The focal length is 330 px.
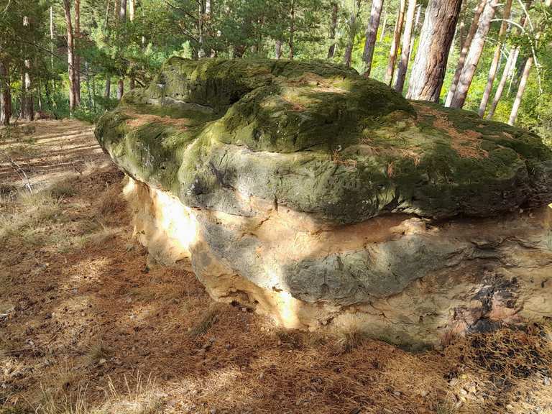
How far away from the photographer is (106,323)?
458cm

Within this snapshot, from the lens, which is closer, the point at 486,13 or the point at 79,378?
the point at 79,378

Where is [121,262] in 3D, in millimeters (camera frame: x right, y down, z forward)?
(-2800, 1007, 5988)

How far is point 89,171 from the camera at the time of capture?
32.2ft

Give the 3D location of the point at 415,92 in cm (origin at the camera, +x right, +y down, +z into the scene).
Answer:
(269, -221, 640)

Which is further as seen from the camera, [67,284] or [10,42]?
[10,42]

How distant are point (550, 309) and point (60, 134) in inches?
762

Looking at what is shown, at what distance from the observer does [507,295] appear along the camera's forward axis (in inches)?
148

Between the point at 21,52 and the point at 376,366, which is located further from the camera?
the point at 21,52

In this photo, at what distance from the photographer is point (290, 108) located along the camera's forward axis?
154 inches

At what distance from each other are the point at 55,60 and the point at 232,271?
23.9m

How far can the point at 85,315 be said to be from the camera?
4719mm

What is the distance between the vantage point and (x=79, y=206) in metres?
7.76

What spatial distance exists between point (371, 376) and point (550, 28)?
8.53 meters

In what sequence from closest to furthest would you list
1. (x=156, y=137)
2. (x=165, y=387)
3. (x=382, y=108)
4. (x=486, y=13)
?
(x=165, y=387), (x=382, y=108), (x=156, y=137), (x=486, y=13)

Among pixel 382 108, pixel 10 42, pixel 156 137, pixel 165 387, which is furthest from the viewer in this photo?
pixel 10 42

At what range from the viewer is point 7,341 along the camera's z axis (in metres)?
4.16

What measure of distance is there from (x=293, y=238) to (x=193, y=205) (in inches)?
57.9

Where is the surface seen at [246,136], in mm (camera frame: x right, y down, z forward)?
(-358, -849, 3971)

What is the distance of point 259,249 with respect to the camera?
4.17 meters

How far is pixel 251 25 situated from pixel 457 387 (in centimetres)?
1445

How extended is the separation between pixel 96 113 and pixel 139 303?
7755 millimetres

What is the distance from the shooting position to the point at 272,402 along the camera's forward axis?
10.8 ft
